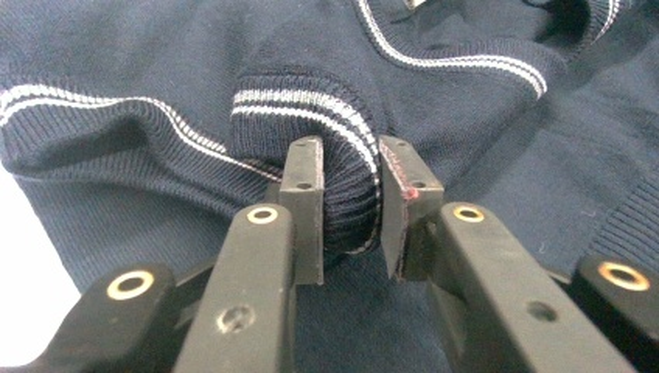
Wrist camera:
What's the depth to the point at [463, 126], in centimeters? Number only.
13.8

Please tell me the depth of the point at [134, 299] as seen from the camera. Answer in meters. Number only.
0.058

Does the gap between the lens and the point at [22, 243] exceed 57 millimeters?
yes

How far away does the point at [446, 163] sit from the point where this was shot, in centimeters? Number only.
14.3

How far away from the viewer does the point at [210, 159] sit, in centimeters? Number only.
12.9

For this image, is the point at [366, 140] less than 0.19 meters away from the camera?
yes

